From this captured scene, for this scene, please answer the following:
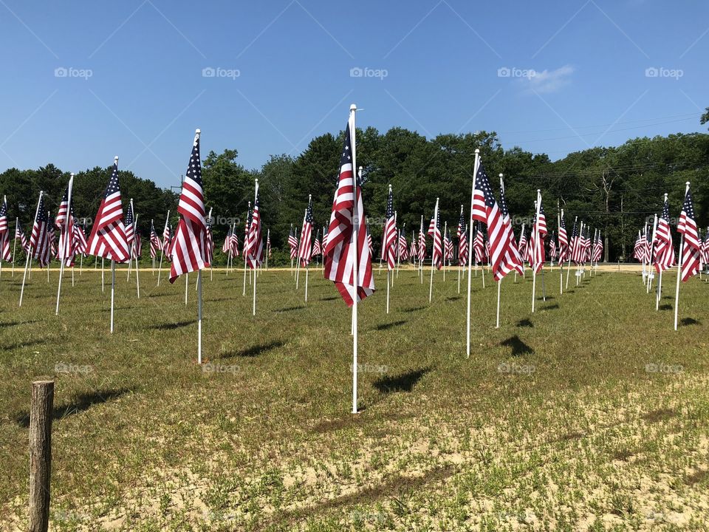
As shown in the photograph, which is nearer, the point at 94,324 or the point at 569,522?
the point at 569,522

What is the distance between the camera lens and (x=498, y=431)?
899 cm

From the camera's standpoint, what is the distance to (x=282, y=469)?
7.66 meters

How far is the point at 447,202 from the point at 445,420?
7027cm

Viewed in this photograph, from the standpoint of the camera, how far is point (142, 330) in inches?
727

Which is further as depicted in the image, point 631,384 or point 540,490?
point 631,384

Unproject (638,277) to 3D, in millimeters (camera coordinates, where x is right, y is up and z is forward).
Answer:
(27387, -1104, 50969)

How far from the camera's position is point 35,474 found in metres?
5.21

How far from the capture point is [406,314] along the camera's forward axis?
23.4m

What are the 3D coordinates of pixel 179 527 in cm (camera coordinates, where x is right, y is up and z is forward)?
(-203, -305, 616)

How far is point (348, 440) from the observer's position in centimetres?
873

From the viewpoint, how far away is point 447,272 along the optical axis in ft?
199

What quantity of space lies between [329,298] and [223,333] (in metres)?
12.6

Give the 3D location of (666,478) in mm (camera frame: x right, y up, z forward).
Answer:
(4163, -2833, 7051)

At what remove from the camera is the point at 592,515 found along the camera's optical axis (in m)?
6.21

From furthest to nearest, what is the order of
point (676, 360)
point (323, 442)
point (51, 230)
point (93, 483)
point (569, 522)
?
1. point (51, 230)
2. point (676, 360)
3. point (323, 442)
4. point (93, 483)
5. point (569, 522)

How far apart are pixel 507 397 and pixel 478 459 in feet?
11.0

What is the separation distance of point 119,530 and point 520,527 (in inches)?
181

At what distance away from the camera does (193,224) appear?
13.5 m

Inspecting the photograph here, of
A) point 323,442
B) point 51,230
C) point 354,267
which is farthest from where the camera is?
point 51,230

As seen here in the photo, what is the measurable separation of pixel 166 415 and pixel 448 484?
563 centimetres

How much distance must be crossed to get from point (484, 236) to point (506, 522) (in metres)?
49.3

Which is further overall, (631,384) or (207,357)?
(207,357)
